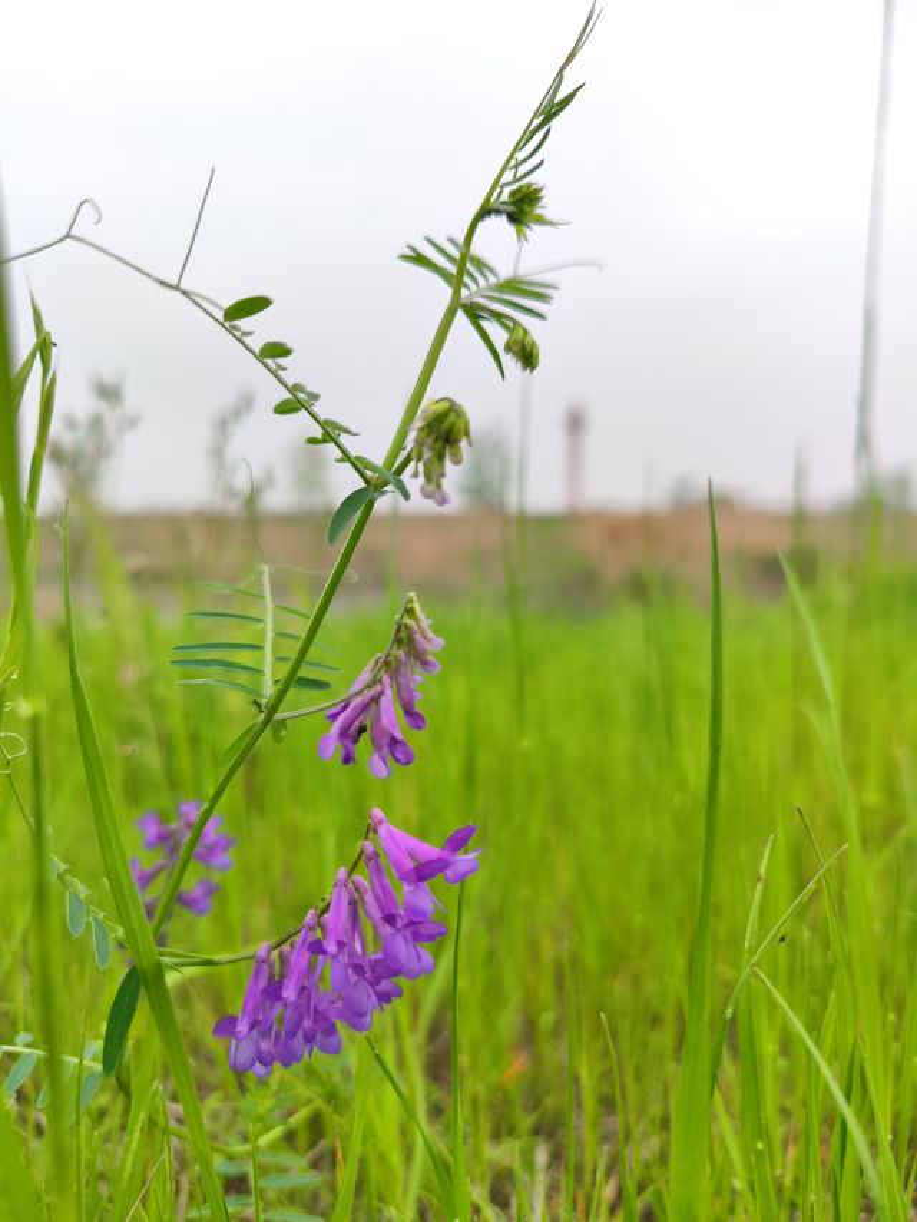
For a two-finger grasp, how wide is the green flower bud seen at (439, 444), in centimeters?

0.7 centimeters.

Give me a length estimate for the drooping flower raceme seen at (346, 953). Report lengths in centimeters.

4.6 centimeters.

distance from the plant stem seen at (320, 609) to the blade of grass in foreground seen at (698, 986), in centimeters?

7.0 centimeters.

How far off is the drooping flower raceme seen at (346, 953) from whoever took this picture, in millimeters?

217 millimeters.

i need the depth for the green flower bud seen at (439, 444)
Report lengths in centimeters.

20.6 centimeters.

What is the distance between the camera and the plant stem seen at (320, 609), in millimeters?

203 millimeters.

